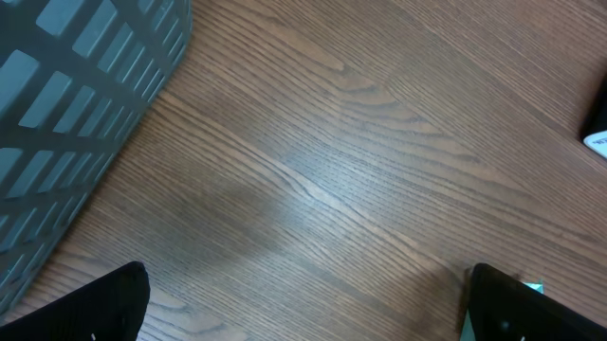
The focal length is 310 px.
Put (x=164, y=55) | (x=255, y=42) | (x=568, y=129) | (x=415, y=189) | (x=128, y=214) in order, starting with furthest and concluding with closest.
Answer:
(x=568, y=129), (x=415, y=189), (x=255, y=42), (x=128, y=214), (x=164, y=55)

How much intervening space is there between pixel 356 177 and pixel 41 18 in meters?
0.265

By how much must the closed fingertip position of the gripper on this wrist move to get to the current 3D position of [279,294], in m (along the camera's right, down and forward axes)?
(-0.025, 0.088, 0.209)

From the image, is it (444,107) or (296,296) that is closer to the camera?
(296,296)

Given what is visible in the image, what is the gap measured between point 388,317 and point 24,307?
0.340 m

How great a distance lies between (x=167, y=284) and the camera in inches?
11.30

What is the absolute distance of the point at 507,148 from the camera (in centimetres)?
35.0

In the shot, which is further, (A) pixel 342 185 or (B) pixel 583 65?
(B) pixel 583 65

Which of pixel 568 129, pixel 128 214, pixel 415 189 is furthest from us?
pixel 568 129

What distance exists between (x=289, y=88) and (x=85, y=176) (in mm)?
188

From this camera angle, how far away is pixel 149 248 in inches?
11.20

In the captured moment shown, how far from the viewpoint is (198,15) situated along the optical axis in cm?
29.3

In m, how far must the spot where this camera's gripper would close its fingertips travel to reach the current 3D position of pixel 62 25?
0.123

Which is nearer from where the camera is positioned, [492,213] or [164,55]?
[164,55]

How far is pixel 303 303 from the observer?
30.8cm

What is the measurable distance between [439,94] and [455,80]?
25 millimetres

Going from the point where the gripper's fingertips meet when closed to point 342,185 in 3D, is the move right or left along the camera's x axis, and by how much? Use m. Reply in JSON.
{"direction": "right", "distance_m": 0.040}

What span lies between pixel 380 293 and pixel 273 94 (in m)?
0.233

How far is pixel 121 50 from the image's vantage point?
6.12 inches

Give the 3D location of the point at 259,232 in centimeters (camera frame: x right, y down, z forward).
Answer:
(-4.5, 6.0, 30.1)

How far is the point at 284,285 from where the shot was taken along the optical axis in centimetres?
30.5

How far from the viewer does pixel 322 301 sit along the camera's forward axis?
1.023ft

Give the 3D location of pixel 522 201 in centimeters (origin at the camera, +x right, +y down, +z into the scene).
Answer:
(25.1, 3.4, 35.3)

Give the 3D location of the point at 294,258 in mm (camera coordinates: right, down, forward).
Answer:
(-11, 86, 307)

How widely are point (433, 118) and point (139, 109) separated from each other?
0.284 metres

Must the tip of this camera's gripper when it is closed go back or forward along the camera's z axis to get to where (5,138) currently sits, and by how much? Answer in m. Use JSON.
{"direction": "forward", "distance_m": 0.020}

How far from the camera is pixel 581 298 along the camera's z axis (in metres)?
0.367
